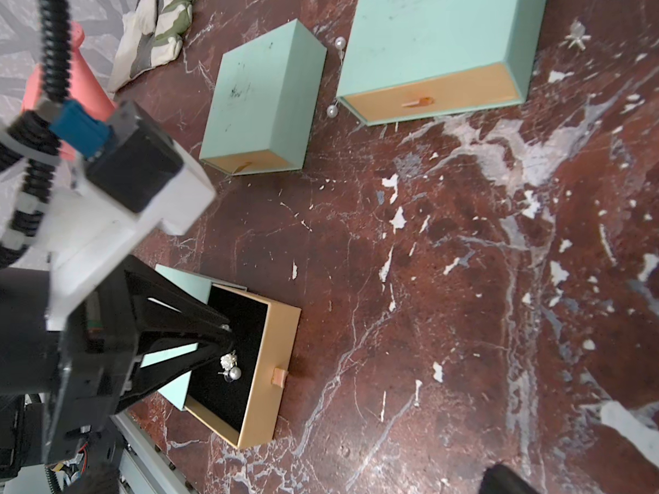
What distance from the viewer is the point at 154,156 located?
0.143 metres

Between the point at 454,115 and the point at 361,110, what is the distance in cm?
5.4

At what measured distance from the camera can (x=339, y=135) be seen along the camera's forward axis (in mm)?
266

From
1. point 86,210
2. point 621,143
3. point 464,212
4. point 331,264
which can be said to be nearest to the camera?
point 86,210

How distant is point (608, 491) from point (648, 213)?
99 mm

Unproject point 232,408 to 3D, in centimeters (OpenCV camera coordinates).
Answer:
(-6.8, 10.6, 24.6)

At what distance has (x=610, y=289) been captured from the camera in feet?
0.515

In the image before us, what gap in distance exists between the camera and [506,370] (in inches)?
6.72

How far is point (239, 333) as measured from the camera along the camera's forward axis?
254 millimetres

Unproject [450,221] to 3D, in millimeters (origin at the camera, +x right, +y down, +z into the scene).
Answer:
(63, -12, 202)

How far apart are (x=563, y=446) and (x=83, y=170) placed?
0.216 m

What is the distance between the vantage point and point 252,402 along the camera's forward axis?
22.2 cm

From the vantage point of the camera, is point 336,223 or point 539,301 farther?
point 336,223

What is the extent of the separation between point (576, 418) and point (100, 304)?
20.8 cm

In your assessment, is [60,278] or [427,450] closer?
[60,278]

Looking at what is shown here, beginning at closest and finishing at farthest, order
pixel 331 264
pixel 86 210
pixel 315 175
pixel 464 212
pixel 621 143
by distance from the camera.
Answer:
pixel 86 210 → pixel 621 143 → pixel 464 212 → pixel 331 264 → pixel 315 175

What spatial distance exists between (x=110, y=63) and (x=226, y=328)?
67.5 cm

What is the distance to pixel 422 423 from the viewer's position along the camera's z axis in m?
0.187

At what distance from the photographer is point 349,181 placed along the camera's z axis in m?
0.251

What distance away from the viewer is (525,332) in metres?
0.170

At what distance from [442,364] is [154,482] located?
0.293 m

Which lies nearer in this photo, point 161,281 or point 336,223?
point 161,281

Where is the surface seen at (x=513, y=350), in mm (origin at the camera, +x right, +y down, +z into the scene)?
(82, 44, 171)
